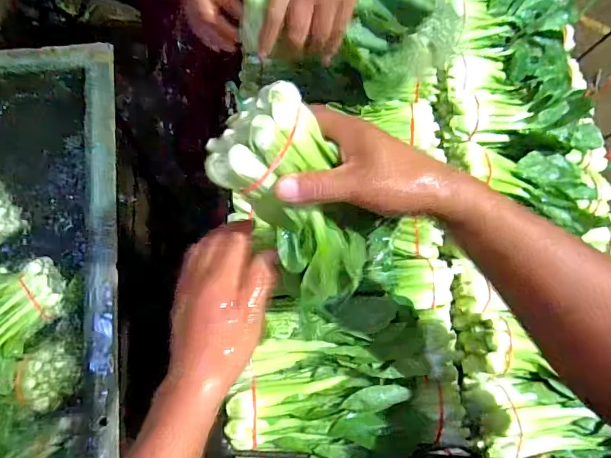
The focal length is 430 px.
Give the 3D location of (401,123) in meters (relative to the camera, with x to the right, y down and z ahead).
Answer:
(0.132, -0.146, 0.595)

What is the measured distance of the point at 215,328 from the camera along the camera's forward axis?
351 millimetres

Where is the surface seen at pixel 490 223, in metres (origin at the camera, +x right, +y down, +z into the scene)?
(0.136, -0.004, 0.319)

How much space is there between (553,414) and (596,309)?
0.894 ft

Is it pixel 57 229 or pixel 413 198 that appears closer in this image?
pixel 413 198

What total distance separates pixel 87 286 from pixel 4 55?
413 millimetres

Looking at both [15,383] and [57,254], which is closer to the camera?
[15,383]

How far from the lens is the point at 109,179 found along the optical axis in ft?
2.02

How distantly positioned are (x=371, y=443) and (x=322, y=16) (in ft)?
1.43

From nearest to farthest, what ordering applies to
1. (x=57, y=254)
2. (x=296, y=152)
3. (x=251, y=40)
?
(x=296, y=152), (x=251, y=40), (x=57, y=254)

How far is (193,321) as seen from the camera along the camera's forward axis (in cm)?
35.6

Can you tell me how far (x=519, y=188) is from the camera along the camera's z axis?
574 millimetres

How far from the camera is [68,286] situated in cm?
58.6

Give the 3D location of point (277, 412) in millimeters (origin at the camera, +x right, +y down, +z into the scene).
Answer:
(-29, 188, 435)

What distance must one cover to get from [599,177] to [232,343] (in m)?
0.64

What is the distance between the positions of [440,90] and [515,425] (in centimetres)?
44.6

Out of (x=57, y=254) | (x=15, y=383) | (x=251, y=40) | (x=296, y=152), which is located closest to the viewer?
(x=296, y=152)

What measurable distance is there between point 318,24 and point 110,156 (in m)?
0.37

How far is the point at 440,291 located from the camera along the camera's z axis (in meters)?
0.54

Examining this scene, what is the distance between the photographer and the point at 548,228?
32.3 cm

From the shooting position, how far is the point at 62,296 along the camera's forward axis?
58.2 cm

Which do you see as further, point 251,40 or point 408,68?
point 408,68

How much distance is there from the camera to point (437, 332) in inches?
19.18
